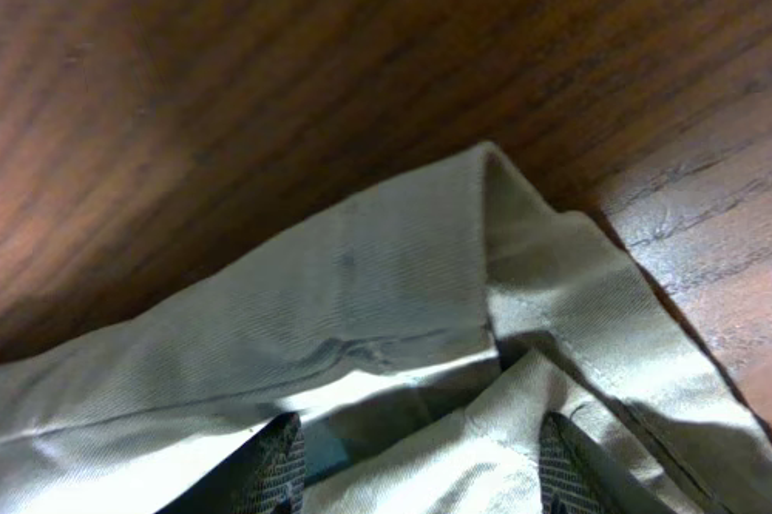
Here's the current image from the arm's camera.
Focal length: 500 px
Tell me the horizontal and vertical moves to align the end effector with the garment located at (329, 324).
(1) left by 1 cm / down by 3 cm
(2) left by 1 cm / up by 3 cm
2
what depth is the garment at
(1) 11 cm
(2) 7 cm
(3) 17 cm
2
